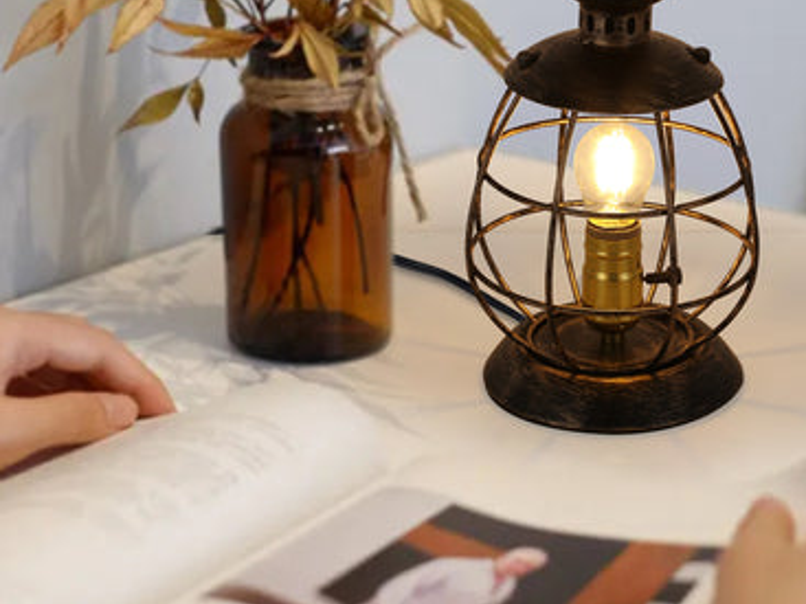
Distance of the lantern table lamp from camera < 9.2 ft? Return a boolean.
True
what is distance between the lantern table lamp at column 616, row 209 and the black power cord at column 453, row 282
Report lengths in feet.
Around 0.5 ft.
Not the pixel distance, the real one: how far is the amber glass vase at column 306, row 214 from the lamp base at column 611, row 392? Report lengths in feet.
Around 0.6 ft.
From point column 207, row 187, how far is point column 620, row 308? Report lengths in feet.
Around 1.1 ft.
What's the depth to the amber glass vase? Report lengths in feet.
Around 4.0 ft.
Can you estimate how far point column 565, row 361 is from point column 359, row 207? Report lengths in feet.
Around 0.4 ft.
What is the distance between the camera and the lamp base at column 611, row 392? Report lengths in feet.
Around 3.8 ft.
